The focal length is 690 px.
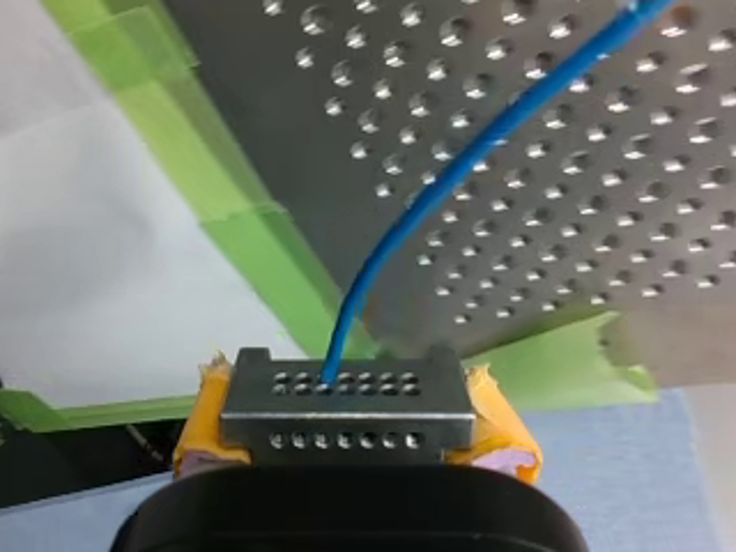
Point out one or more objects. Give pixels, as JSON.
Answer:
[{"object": "blue cable", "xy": [465, 162]}]

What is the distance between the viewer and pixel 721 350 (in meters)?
0.30

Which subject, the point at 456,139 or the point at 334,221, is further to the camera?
the point at 334,221

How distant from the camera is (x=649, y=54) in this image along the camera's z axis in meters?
0.22

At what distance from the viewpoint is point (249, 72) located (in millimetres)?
246

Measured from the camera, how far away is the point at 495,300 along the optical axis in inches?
12.12

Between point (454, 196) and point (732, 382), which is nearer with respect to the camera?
point (454, 196)

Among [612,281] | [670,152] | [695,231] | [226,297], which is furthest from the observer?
[226,297]

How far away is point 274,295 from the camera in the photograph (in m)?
0.34

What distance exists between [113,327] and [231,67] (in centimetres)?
20.6

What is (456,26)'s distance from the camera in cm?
22.0

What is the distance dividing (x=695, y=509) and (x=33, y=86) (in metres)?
0.40

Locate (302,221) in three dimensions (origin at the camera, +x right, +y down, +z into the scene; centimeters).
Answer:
(-2.8, -2.3, 29.6)

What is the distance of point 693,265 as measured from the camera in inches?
10.75

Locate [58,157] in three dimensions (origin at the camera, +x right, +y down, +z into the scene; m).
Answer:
(-0.137, -0.052, 0.302)

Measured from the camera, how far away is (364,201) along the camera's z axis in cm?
28.0

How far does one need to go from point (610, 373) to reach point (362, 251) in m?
0.12

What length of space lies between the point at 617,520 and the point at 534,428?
0.09 meters
